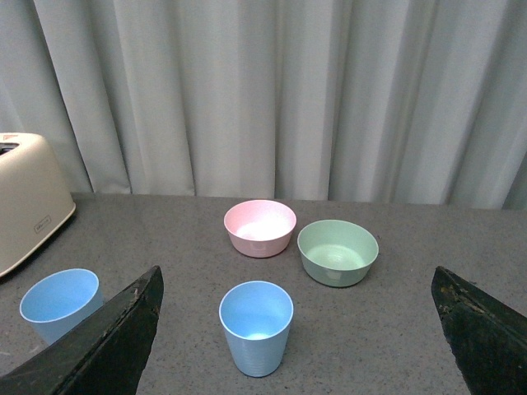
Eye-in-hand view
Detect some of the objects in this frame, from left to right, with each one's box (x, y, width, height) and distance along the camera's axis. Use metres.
1. cream toaster: [0, 133, 76, 144]; 0.533 m
2. gray curtain: [0, 0, 527, 209]; 0.625 m
3. blue cup: [20, 268, 83, 77]; 0.377 m
4. blue cup: [219, 281, 74, 96]; 0.394 m
5. pink bowl: [224, 200, 72, 58]; 0.599 m
6. green bowl: [297, 220, 82, 67]; 0.538 m

